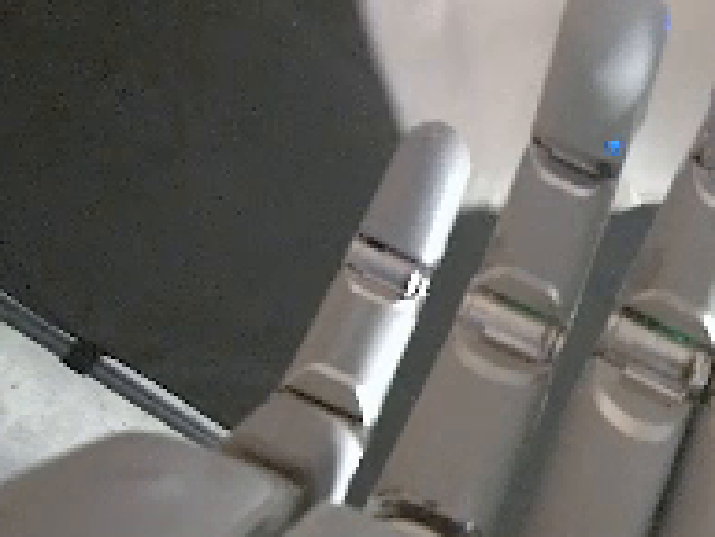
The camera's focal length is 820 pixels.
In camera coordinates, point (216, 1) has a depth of 662 mm.
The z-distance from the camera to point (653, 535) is 101 mm.
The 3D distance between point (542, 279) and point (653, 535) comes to 36 mm.
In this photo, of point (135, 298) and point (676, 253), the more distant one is point (135, 298).
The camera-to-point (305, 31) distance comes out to 659 mm.
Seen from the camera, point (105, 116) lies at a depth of 731 mm.
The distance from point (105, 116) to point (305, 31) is 171 mm.
